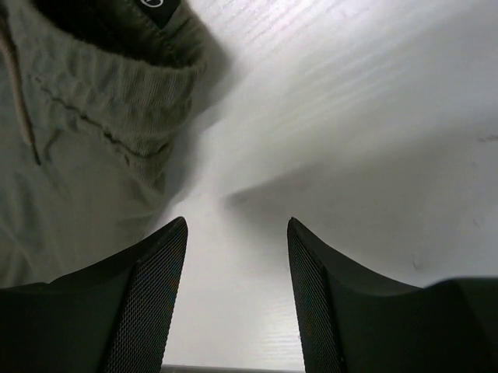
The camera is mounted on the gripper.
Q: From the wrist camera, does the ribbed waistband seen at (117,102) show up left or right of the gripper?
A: left
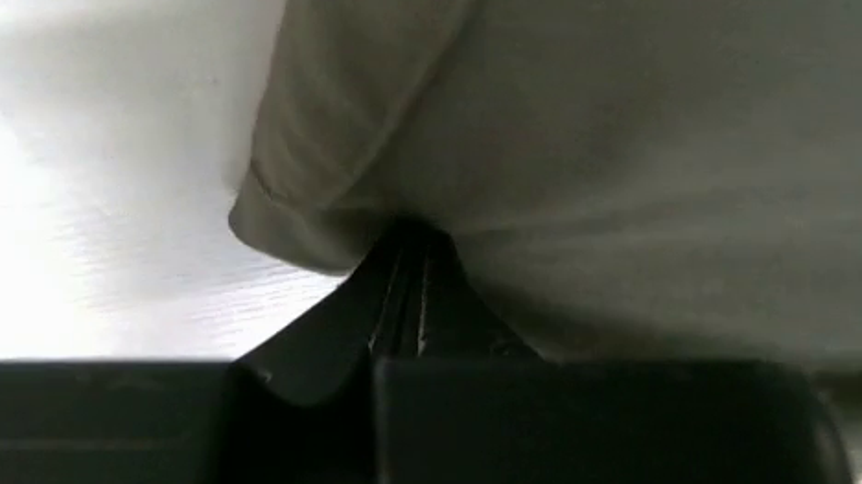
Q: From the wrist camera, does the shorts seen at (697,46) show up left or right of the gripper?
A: right
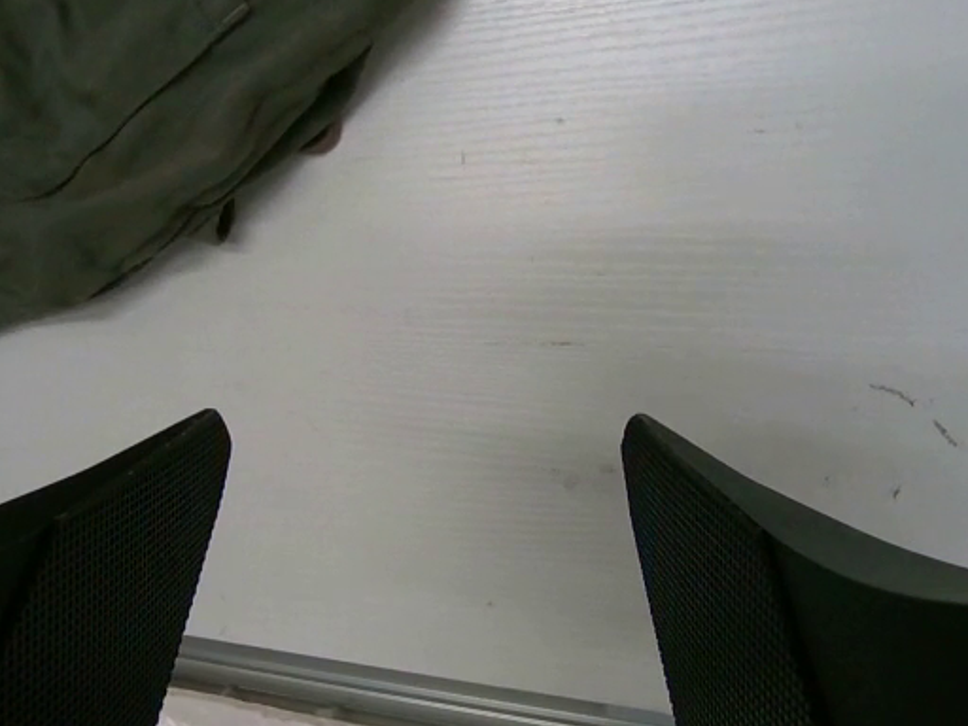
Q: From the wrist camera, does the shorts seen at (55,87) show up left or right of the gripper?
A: left
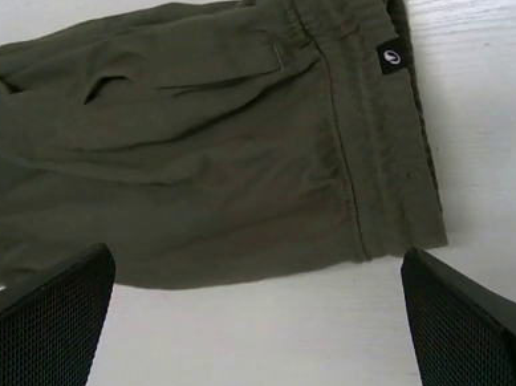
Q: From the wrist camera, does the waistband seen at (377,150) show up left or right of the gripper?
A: right
